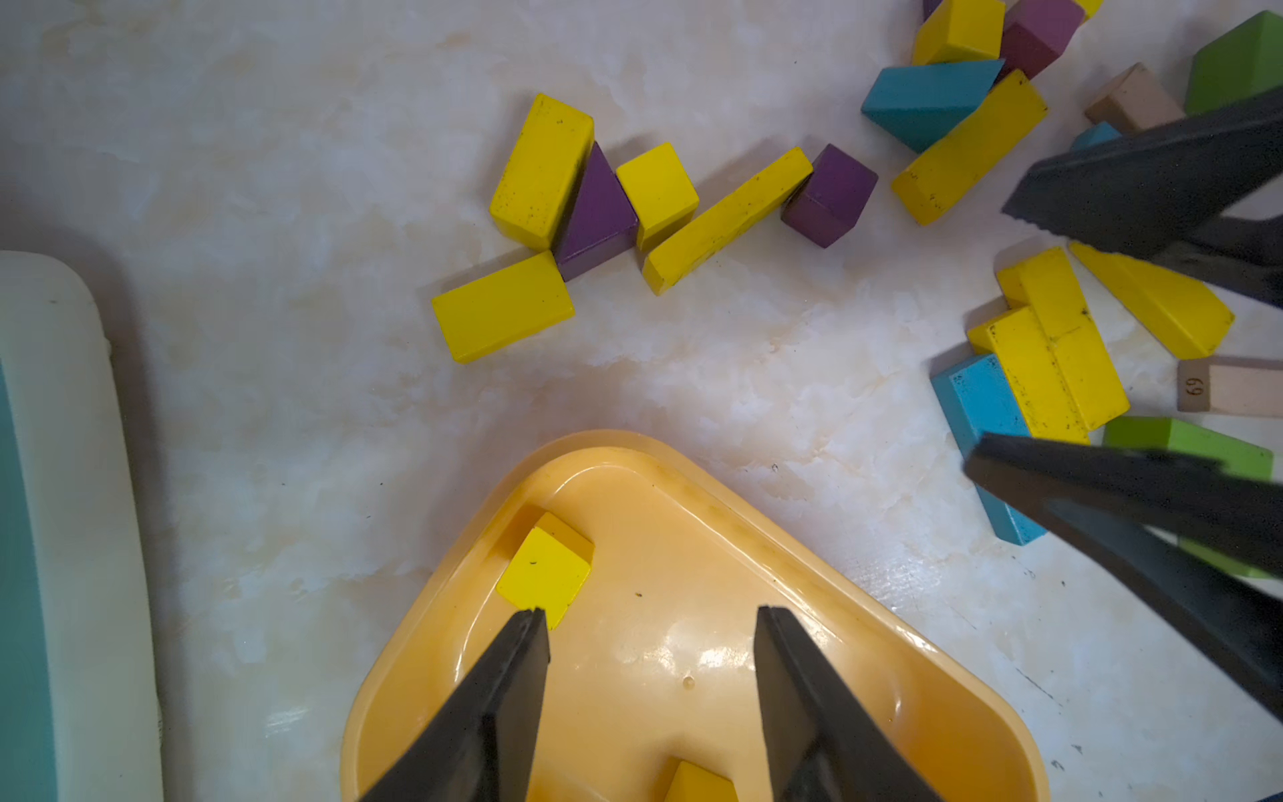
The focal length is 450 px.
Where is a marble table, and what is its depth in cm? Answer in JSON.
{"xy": [277, 417], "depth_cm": 21.1}
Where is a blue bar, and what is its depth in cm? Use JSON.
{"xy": [985, 410], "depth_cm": 23.2}
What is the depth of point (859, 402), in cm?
24.0
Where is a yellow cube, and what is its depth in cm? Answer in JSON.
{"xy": [547, 574], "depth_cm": 18.7}
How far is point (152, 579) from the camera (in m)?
0.201
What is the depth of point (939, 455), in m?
0.243
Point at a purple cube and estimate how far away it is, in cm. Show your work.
Location: (830, 194)
Opposite edges: (805, 181), (858, 217)
Apparent span = √((858 - 805)² + (217 - 181)²) = 64 px
Physical span ≈ 3.0 cm
Depth = focal length × physical span / apparent span = 450 × 3.0 / 64 = 21.1 cm
